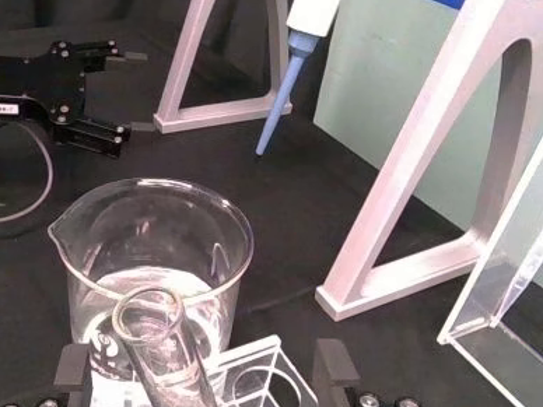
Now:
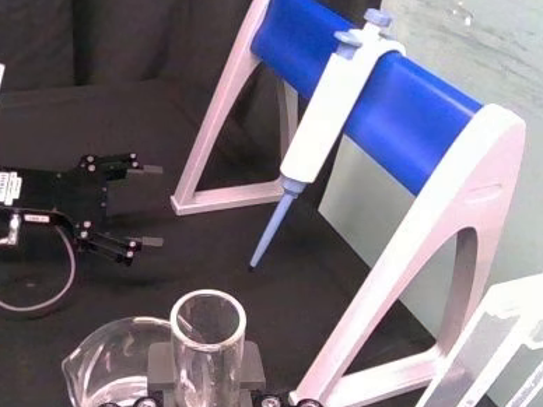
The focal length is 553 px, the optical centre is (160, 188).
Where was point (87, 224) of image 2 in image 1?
[64, 109]
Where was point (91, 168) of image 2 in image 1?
[64, 54]
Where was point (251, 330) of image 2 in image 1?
[259, 240]
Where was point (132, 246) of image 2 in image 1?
[119, 132]
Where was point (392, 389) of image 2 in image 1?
[430, 276]
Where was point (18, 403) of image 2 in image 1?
out of view
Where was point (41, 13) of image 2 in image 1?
out of view
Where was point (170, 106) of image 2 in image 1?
[141, 41]
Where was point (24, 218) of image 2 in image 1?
out of view
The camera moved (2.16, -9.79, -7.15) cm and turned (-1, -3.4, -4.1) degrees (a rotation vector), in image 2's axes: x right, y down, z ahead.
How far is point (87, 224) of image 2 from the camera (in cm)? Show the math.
In image 1: (64, 109)
Lens distortion: small
With the camera's turn undone = (64, 109) rotated by (1, 3.4, 4.1) degrees = (103, 94)
Disparity in y = 94 − 224 = -130 px
Pixels from centre = 94 − 188 = -94 px
Depth = (focal length × move down − pixels from centre × move ahead) / disparity = (553 × (-9.79) − (-94) × (-7.15)) / (-130) = (-5413.87 − 672.1) / (-130) = -6085.97 / (-130) = 46.8 cm
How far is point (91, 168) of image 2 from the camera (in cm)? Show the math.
In image 1: (64, 54)
Lens distortion: small
With the camera's turn undone = (64, 54) rotated by (1, 3.4, 4.1) degrees = (107, 40)
Disparity in y = 40 − 168 = -128 px
Pixels from centre = 40 − 188 = -148 px
Depth = (focal length × move down − pixels from centre × move ahead) / disparity = (553 × (-9.79) − (-148) × (-7.15)) / (-128) = (-5413.87 − 1058.2) / (-128) = -6472.07 / (-128) = 50.6 cm
